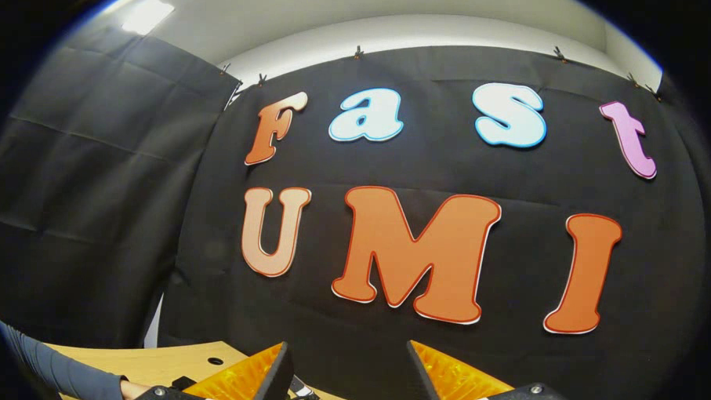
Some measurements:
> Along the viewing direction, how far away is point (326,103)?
75.3 cm
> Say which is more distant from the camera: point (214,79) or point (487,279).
point (214,79)
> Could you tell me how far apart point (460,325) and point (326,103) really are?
77.8 cm
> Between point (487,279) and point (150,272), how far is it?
103.8 cm
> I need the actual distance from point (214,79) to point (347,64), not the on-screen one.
66.3 cm
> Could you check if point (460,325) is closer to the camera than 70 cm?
yes
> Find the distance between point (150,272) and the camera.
65.3 cm
